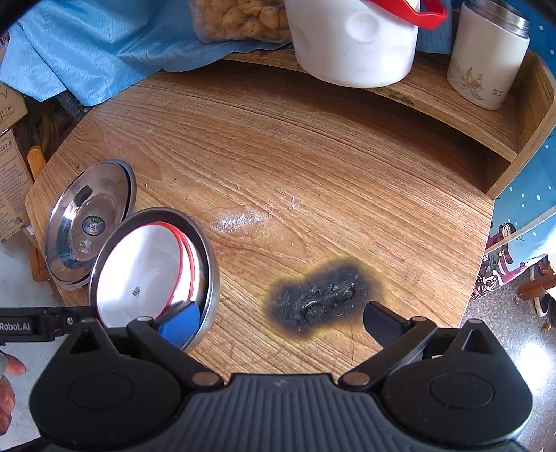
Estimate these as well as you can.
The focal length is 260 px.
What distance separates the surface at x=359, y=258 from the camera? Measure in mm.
202 mm
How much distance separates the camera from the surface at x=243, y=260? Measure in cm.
21.8 cm
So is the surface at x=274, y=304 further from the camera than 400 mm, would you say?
Nope
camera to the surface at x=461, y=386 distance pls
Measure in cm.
4.4 cm
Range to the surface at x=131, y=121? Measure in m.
0.335 m
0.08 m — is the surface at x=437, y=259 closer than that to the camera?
Nope
